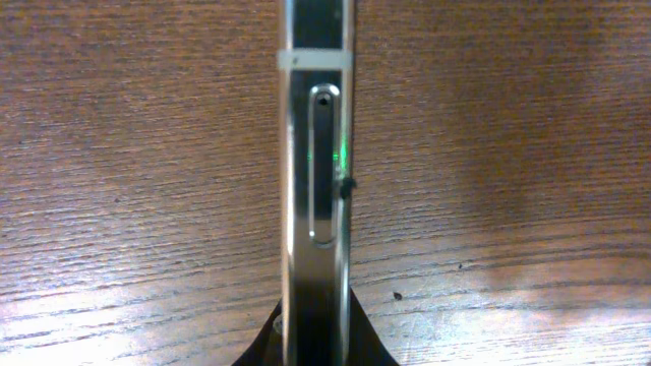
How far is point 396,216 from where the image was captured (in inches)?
4.42

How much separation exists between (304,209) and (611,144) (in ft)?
0.40

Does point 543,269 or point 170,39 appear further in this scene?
point 543,269

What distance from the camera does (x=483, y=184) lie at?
4.45 inches

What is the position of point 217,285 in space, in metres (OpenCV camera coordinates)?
(-0.037, 0.034, 0.111)

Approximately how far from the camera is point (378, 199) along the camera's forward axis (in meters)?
0.11

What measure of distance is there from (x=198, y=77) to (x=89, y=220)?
57 mm

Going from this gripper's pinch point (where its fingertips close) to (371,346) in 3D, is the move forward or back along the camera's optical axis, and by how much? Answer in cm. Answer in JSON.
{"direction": "back", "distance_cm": 3.5}

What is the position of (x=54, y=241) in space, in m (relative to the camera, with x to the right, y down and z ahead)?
(-0.086, 0.018, 0.103)

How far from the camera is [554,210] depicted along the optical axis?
11.8 centimetres

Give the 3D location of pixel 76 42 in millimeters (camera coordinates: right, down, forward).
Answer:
(-70, -40, 92)

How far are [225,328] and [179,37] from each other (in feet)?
0.31

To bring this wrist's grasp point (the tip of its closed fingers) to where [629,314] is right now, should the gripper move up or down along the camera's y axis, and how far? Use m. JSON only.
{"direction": "down", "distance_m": 0.019}

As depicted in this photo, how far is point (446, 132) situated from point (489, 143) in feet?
0.05

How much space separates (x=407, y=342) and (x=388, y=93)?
0.09 meters

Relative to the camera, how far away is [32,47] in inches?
3.59

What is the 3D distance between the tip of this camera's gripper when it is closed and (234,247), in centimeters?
3.5

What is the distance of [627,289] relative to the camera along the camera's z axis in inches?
5.04

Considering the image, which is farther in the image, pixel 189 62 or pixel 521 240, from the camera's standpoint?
pixel 521 240

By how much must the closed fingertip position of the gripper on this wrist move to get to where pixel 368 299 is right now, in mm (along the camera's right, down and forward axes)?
(16, 8, 22)

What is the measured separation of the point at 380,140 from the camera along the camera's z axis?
0.11m

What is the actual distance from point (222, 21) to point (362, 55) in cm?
4.2

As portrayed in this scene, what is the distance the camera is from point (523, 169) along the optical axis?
0.372ft

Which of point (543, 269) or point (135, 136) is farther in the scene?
point (543, 269)

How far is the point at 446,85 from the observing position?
4.13 inches
